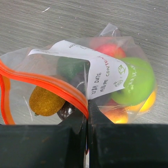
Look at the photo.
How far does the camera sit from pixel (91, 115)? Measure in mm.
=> 96 mm.
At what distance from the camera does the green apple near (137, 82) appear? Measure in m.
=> 0.193 m.
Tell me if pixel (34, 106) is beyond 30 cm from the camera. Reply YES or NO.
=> NO.
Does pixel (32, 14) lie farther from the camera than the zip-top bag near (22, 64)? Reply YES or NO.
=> YES.
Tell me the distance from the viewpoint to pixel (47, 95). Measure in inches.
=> 7.8 in.
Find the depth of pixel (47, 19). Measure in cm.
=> 35.4 cm.
